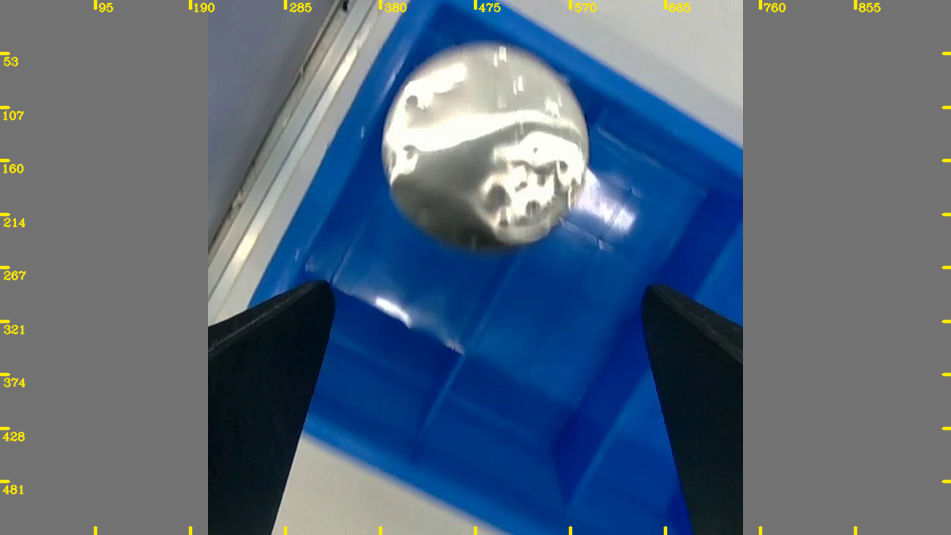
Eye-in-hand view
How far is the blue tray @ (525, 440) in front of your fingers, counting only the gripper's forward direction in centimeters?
About 1.8 centimeters.
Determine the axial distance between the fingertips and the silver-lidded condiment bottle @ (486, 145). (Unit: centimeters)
About 2.4 centimeters.
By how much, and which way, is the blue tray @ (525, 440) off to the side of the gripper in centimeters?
Right: 1.7 centimeters.
